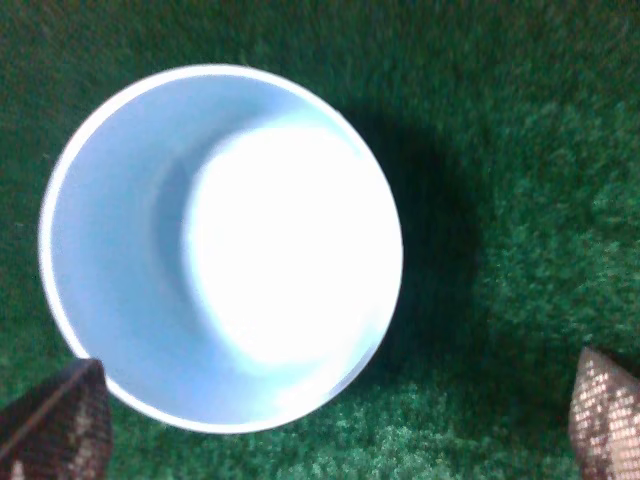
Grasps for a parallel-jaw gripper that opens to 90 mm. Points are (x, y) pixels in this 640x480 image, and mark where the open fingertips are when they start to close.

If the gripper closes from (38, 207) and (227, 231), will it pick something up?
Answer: Yes

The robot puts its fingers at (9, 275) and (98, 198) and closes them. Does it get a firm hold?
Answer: No

